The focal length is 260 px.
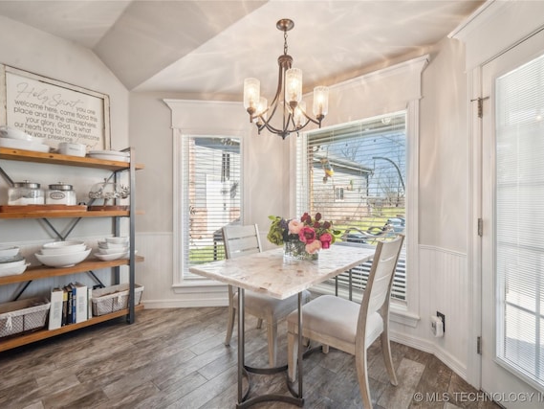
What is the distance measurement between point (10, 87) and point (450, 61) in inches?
137

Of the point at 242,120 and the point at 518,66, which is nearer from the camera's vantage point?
the point at 518,66

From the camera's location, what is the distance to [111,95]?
283 cm

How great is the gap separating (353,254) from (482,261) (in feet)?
2.66

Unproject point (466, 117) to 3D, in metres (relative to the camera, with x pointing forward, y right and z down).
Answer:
(1.73, 1.32, -0.59)

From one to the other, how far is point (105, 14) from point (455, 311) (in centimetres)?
350

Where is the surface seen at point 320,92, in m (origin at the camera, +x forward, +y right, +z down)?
(1.64, 0.31, -0.70)

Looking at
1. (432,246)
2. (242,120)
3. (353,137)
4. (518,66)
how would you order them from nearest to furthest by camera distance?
(518,66), (432,246), (353,137), (242,120)

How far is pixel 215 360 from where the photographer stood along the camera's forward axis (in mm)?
1996

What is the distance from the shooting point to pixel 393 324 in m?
2.29

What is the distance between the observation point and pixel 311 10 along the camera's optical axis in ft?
5.68

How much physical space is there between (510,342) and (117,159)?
3.25 meters

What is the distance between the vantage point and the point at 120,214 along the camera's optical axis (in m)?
2.55

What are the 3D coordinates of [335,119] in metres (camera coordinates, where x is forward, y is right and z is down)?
(2.66, 0.65, -0.87)

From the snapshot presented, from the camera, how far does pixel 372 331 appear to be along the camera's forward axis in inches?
59.1

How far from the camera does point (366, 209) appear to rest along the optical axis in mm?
2501

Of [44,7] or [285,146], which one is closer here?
[44,7]

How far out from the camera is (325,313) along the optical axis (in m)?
1.62

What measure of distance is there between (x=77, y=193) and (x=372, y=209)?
283 centimetres

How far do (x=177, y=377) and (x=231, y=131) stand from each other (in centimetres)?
240

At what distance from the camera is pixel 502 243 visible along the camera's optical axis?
4.87ft

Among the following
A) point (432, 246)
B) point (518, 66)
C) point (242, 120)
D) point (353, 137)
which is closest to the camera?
point (518, 66)

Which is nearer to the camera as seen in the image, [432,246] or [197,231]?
[432,246]
